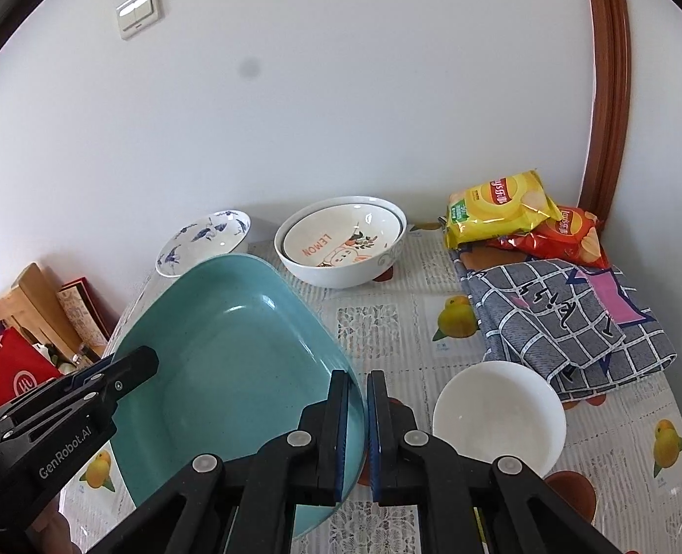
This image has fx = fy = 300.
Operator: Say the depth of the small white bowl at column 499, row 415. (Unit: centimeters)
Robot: about 24.5 centimeters
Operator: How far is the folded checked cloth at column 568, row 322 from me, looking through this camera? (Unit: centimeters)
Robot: about 28.9 centimeters
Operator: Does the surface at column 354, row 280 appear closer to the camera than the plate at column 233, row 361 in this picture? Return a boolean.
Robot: false
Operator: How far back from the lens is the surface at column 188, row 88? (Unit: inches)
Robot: about 15.8 inches
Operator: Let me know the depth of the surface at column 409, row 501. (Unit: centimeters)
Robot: about 5.9 centimeters
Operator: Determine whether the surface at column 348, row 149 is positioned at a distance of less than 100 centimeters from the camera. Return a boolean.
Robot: true
